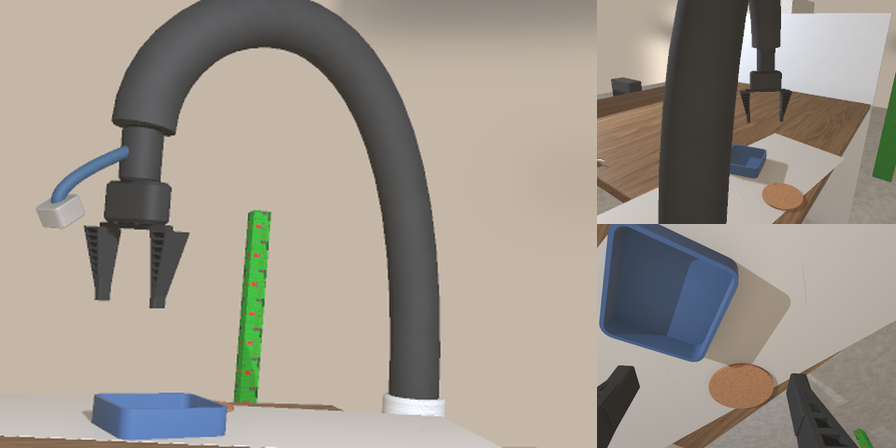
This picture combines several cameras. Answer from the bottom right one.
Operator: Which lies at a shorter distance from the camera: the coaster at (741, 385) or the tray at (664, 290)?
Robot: the tray
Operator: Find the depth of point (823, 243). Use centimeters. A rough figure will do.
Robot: about 20 centimeters
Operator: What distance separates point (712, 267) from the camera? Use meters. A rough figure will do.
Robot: about 0.20 meters
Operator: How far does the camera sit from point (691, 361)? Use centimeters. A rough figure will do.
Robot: about 24 centimeters
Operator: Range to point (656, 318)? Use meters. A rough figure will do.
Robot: about 0.23 meters
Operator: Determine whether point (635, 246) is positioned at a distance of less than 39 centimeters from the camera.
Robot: yes
